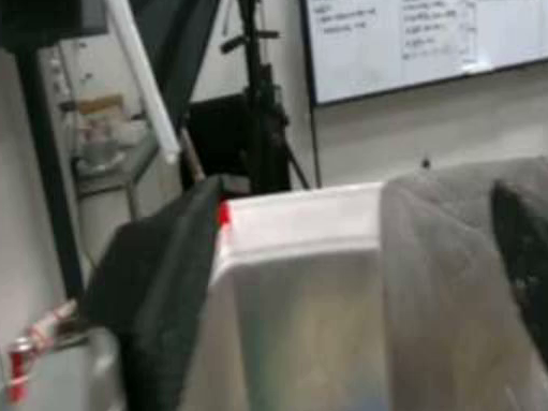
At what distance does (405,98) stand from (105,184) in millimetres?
1702

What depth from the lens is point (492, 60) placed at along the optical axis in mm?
2521

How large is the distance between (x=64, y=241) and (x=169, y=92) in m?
0.412

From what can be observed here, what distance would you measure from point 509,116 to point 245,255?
2900mm

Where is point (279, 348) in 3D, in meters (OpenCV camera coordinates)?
(0.005, 0.070, 0.344)

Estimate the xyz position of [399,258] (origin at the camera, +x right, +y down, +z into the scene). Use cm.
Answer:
(8.1, 2.6, 32.8)

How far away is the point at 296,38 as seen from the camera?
2.539 meters

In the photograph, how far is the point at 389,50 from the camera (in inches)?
96.61

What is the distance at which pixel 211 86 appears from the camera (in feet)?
8.747

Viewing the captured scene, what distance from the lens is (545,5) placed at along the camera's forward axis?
2.481 meters

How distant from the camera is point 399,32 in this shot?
8.009 feet

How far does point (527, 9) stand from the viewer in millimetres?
2479

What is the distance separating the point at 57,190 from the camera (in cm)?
131.1

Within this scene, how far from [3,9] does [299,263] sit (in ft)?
2.702

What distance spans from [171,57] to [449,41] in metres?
1.730

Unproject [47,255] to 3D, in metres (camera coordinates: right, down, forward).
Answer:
(-0.550, 0.093, 1.324)

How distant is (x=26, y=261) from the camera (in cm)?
121.9

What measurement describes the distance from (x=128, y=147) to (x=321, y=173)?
1145 mm
